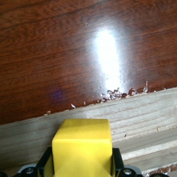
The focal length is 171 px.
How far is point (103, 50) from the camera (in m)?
0.149
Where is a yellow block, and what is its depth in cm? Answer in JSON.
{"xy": [82, 153], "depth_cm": 13.9}
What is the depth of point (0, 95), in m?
0.136
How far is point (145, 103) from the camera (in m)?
0.252
